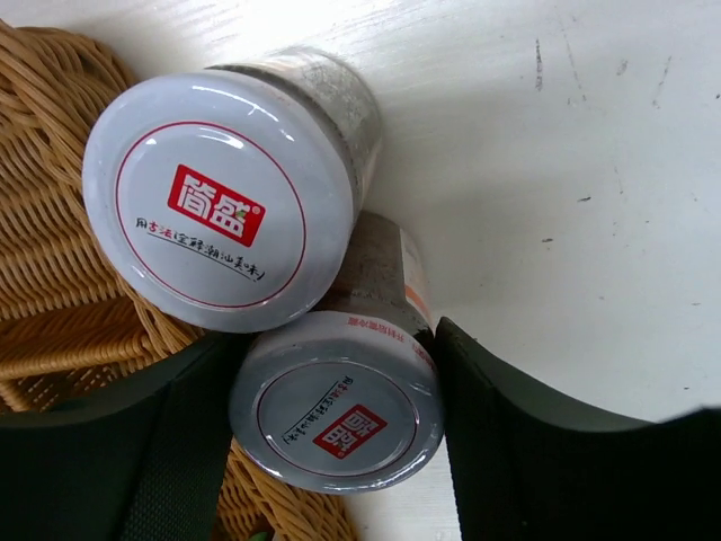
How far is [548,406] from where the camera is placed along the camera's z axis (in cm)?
7.7

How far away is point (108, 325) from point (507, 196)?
0.178 meters

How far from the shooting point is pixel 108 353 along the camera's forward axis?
0.169 m

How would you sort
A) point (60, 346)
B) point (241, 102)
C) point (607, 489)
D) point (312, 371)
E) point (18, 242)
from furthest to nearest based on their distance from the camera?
point (18, 242), point (60, 346), point (312, 371), point (241, 102), point (607, 489)

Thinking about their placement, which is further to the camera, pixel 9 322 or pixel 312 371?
pixel 9 322

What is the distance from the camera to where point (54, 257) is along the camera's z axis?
0.716ft

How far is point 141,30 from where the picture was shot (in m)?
0.167

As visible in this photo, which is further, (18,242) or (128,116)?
(18,242)

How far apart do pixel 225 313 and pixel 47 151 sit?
79mm

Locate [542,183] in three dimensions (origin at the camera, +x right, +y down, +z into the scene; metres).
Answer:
(0.073, -0.038, 0.176)

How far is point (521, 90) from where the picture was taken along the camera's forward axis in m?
0.161

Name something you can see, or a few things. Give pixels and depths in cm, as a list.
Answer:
- wicker tray [45,283]: 22.4 cm

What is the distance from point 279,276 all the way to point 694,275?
0.181 metres

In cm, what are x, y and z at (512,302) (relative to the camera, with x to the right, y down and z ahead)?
(7.0, 1.2, 20.4)

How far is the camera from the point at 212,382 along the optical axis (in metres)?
0.110

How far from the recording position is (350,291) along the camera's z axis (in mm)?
127

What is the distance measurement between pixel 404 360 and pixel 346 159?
0.051 m

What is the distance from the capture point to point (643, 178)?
17.0cm
